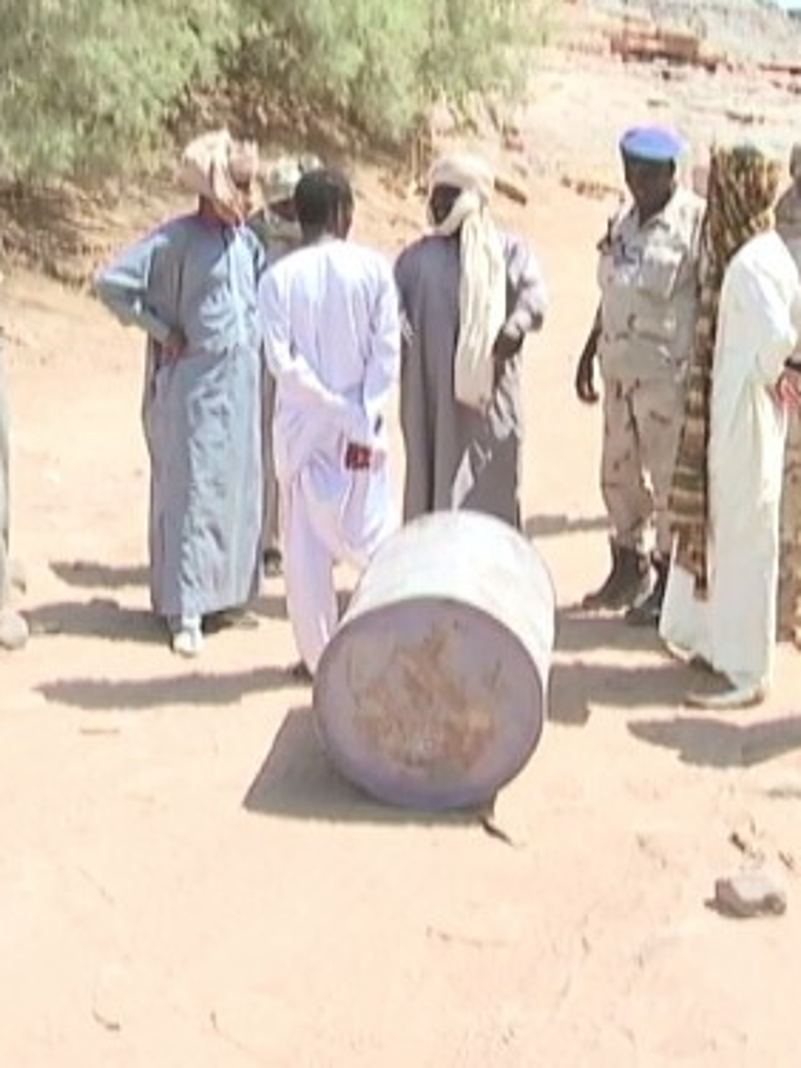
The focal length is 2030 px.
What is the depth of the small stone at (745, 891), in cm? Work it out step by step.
Endpoints: (711, 900), (786, 893)
True size ≈ 20.2 cm
Size in pixels = √((786 − 711)² + (900 − 893)²) = 75 px
Depth = focal length × true size ÷ size in pixels = 2030 × 20.2 ÷ 75 = 546.7 cm
